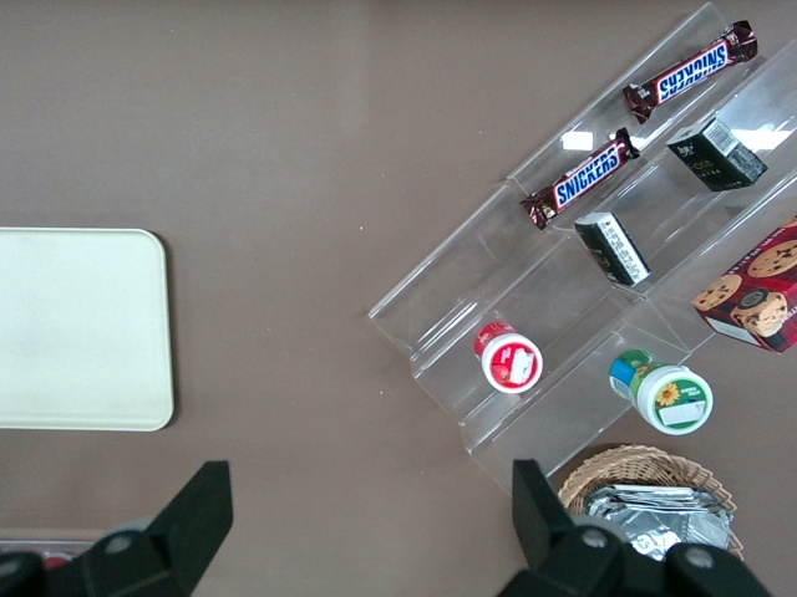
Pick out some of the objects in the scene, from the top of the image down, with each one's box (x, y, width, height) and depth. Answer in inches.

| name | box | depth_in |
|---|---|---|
| clear plastic organizer | [369, 5, 428, 484] | 23.5 |
| chocolate bar | [521, 128, 118, 101] | 20.2 |
| white red round container | [474, 322, 69, 71] | 15.9 |
| white green round container | [609, 349, 105, 86] | 14.9 |
| wicker basket | [559, 445, 184, 113] | 24.1 |

